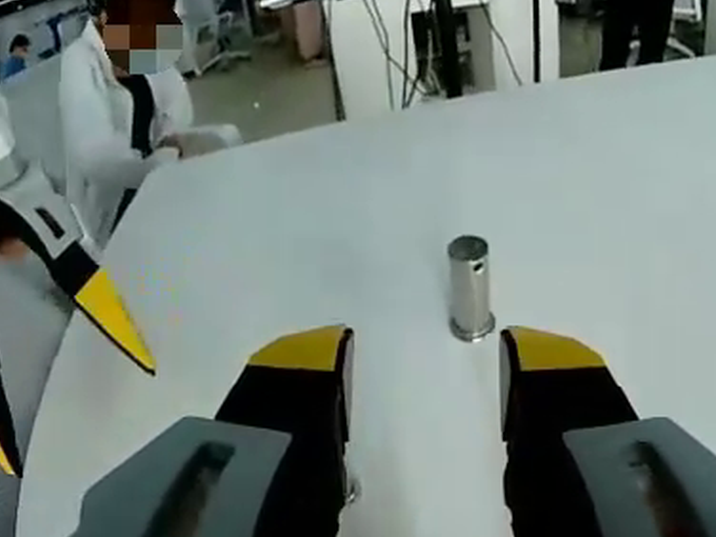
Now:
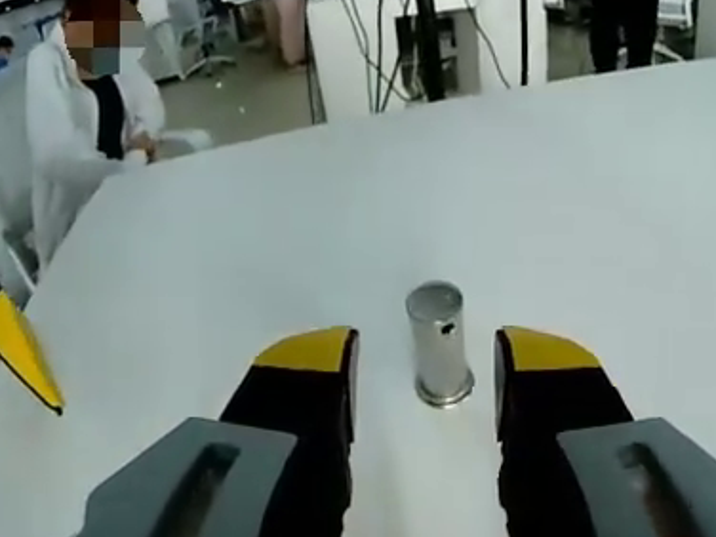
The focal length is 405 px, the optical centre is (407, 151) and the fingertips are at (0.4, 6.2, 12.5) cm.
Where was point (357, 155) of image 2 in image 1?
[381, 150]
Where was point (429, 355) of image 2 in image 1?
[462, 291]
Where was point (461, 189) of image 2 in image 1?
[480, 176]
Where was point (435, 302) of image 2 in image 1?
[468, 247]
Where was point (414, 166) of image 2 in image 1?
[438, 157]
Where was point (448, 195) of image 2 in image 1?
[469, 180]
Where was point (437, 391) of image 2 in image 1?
[466, 327]
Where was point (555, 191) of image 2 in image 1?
[561, 177]
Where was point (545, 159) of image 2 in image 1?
[553, 150]
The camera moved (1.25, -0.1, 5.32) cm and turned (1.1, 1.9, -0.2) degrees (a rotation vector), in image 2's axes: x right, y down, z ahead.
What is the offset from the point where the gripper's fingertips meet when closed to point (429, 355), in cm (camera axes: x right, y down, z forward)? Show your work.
Match in image 1: (462, 291)
Lens distortion: too large to triangulate
Estimated depth ≈ 13.4 cm
Right of the camera ≈ 0.8 cm
Down from the camera ≈ 7.4 cm
From the fingertips = (right, down, depth) - fingertips = (0.8, 7.4, 13.4) - (0.4, 6.2, 12.5) = (0.4, 1.2, 0.9) cm
Between the fingers? maybe
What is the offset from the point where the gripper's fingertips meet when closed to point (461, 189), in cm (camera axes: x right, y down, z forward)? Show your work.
Match in image 1: (480, 176)
Lens distortion: small
Corrected for the turn = (480, 176) rotated by (-1.1, -1.9, 0.2) degrees = (466, 184)
Shift in x = 466 - 461 = 5 px, too small to triangulate
Estimated depth ≈ 30.1 cm
Right of the camera = (x - centre x) · depth / focal length = (461 - 407) · 30.1 / 405 = 4.0 cm
Down from the camera = (y - centre y) · depth / focal length = (189 - 151) · 30.1 / 405 = 2.8 cm
From the fingertips = (right, down, depth) - fingertips = (4.0, 2.8, 30.1) - (0.4, 6.2, 12.5) = (3.6, -3.4, 17.6) cm
Between the fingers? no
